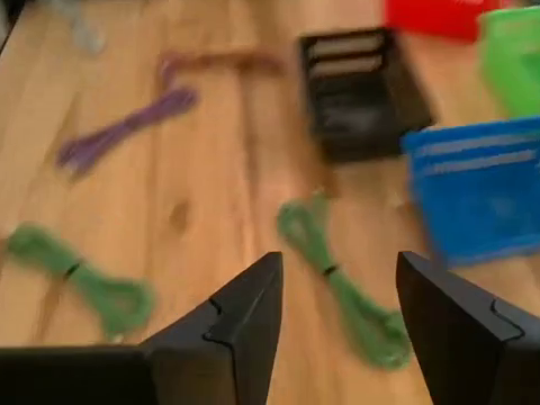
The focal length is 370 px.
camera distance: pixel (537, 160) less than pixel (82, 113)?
yes
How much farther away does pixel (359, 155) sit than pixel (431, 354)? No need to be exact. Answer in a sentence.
Depth difference is 11 inches.
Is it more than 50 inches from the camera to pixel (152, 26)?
no
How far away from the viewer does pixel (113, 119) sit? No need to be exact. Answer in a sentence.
That's 17 inches.
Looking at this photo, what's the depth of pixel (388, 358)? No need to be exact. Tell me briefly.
Around 10 inches.
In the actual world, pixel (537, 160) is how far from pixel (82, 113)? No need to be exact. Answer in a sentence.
It's about 19 inches.
